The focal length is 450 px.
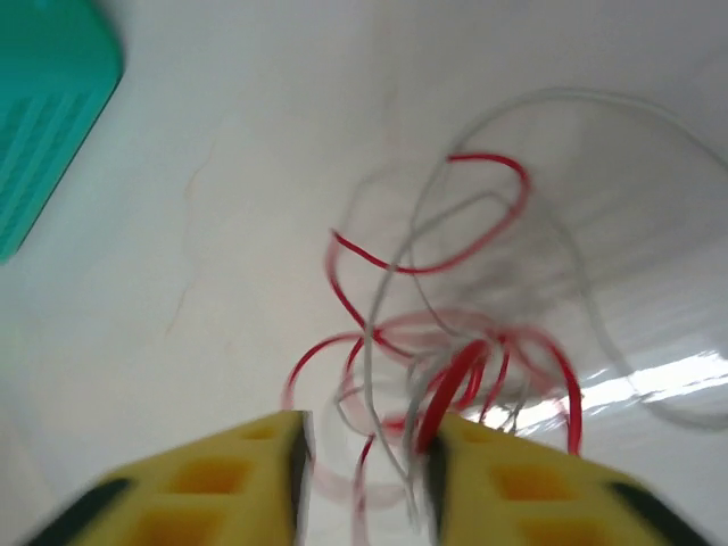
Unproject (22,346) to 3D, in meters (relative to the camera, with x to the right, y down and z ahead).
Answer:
(-0.252, 0.054, 0.329)

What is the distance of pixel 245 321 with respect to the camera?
8.09 inches

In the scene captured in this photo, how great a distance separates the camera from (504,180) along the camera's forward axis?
135 millimetres

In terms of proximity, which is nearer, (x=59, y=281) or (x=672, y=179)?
(x=672, y=179)

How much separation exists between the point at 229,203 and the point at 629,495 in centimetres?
17.2

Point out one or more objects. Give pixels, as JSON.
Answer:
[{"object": "red cable", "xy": [522, 187]}]

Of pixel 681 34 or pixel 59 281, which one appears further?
pixel 59 281

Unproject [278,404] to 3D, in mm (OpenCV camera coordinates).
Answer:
(-39, 62, 210)

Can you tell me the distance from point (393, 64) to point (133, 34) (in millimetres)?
126

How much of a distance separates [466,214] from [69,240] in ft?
0.773

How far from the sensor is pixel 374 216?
0.159 m

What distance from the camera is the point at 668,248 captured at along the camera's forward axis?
0.119 meters

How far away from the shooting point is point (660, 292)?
0.122 meters

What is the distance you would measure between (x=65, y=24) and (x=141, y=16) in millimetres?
29

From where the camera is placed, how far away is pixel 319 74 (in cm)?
15.5

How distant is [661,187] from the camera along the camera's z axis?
116mm

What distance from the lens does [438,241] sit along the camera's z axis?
5.90 inches

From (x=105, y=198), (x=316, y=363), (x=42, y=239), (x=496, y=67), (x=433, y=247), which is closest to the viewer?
(x=496, y=67)
